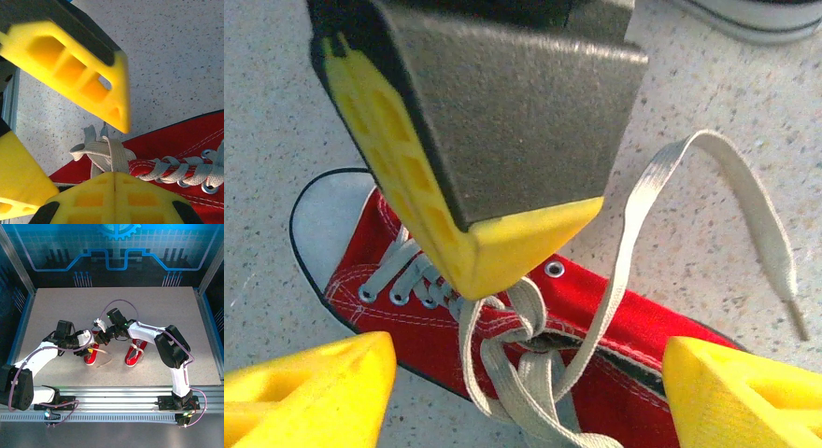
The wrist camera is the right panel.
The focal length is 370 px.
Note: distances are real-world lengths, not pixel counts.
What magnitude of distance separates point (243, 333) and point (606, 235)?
23.2cm

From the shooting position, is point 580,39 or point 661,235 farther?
point 661,235

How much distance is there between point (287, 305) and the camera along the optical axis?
0.740ft

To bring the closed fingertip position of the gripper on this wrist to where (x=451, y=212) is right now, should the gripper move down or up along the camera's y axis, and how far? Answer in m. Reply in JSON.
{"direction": "up", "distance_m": 0.036}

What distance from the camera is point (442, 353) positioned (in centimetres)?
16.4

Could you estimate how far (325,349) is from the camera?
0.08 meters

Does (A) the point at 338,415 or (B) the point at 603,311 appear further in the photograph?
(B) the point at 603,311

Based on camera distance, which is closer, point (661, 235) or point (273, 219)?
point (661, 235)

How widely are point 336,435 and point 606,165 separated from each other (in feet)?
0.25

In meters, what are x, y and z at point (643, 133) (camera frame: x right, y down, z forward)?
(0.067, -0.050, 0.201)

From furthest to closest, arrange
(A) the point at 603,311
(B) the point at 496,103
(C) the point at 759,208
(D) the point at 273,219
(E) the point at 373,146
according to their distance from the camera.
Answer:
(D) the point at 273,219 → (C) the point at 759,208 → (A) the point at 603,311 → (E) the point at 373,146 → (B) the point at 496,103

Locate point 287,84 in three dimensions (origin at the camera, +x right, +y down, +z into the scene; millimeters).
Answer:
(-185, -110, 283)

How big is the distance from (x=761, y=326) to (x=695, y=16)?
17.5 cm

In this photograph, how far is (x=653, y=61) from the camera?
21.1cm

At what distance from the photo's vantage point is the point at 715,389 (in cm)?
6.9

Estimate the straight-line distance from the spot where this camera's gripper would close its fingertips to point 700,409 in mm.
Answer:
40

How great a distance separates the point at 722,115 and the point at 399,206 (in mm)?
179

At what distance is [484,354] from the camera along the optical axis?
11.8cm

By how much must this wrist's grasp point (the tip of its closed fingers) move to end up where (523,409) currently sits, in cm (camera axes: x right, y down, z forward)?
(-0.1, 1.8, 0.8)

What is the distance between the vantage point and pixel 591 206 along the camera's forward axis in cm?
8.0

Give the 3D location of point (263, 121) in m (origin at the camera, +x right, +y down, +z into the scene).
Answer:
(-0.200, -0.079, 0.278)

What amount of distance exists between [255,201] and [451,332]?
194 millimetres

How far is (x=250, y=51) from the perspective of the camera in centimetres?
30.6

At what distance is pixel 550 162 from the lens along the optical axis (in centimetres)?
6.9

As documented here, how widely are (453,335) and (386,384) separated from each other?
0.07m

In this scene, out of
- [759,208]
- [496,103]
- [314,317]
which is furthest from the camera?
[314,317]

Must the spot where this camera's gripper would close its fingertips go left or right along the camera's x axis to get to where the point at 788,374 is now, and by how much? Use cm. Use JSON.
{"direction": "right", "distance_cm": 5.0}
